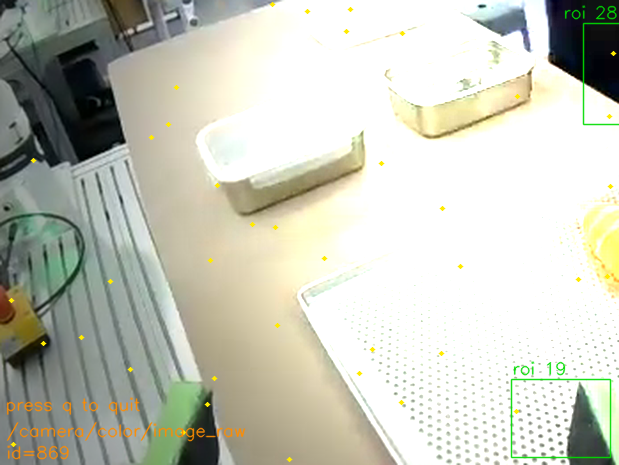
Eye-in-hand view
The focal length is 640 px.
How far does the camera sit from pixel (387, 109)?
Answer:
The depth is 85.1 centimetres.
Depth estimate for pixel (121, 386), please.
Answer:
Pixel (121, 386) sits about 76.1 centimetres away.
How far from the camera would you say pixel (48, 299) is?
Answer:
Maybe 90.8 centimetres.
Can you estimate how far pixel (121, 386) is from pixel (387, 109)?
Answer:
49.9 centimetres
